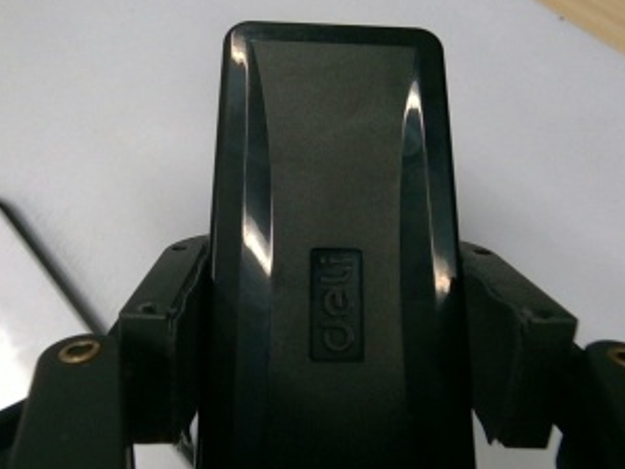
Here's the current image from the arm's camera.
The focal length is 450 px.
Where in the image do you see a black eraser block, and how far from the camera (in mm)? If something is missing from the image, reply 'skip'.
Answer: (332, 259), 77 mm
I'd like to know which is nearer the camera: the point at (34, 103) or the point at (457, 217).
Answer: the point at (457, 217)
